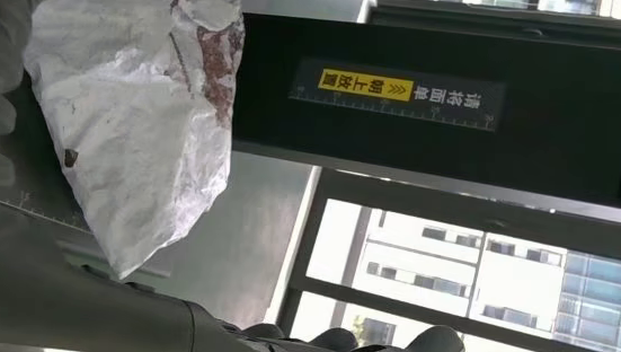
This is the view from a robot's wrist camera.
The distance of the surface at <497, 169> from the surface at <525, 75> is about 94 mm.
In this image, the depth of the surface at <80, 225> is roughly 397 mm.
The surface at <520, 56> lies at a distance from the surface at <436, 317> of about 2328 mm.
